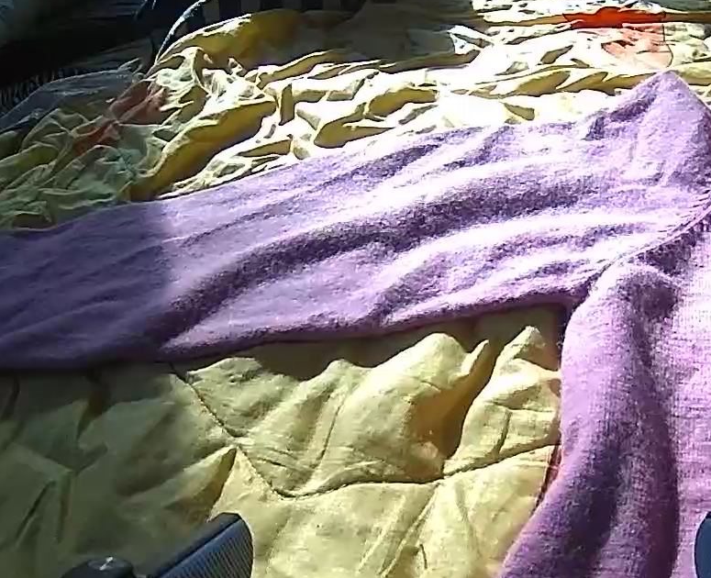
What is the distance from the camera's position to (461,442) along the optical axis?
0.206m

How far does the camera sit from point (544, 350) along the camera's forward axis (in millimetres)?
222

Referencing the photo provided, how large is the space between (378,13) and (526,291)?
43.6 cm

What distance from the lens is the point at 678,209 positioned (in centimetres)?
26.8

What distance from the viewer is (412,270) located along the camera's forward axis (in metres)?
0.263

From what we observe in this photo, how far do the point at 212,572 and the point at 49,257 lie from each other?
0.842 feet

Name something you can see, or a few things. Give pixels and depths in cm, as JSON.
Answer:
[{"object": "yellow quilt", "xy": [338, 443], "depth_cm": 20.8}]

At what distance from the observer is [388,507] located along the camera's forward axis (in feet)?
0.615

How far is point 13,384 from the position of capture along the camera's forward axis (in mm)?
261

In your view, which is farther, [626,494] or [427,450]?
[427,450]

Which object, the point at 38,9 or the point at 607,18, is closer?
the point at 607,18

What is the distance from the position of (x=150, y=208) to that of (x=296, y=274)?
0.116 metres

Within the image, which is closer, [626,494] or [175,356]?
[626,494]

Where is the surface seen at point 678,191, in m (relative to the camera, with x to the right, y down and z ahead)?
(0.141, -0.046, 0.279)

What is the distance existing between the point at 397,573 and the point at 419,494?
2.8cm

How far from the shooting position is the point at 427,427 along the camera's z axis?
208 millimetres

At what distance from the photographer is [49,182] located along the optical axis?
40.9 cm

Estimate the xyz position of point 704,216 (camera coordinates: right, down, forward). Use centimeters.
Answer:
(14.4, -3.3, 26.0)
